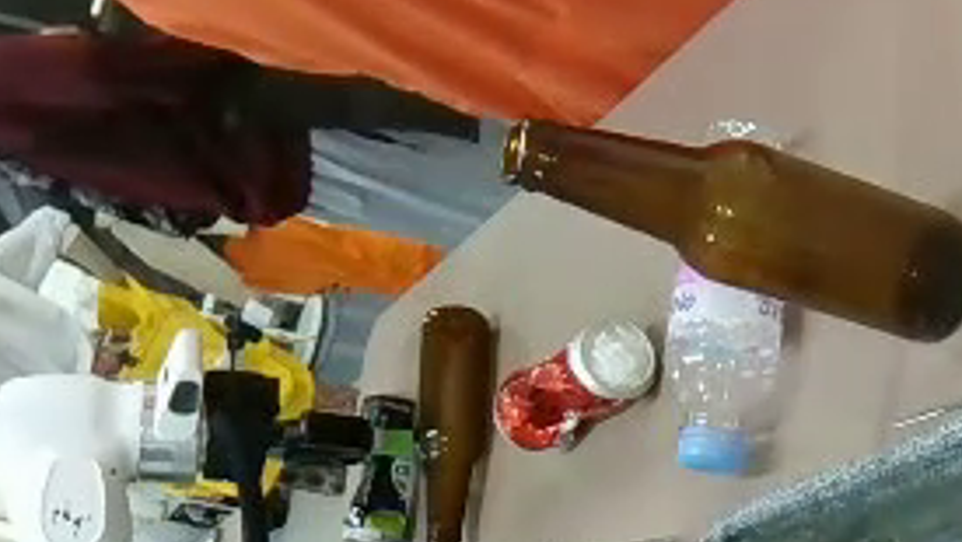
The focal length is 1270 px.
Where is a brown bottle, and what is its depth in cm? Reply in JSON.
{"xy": [764, 222], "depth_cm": 43.0}
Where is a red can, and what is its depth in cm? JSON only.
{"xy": [599, 372], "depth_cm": 69.2}
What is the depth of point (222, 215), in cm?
230.2
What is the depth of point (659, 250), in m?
0.728
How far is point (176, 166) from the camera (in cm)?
217.0
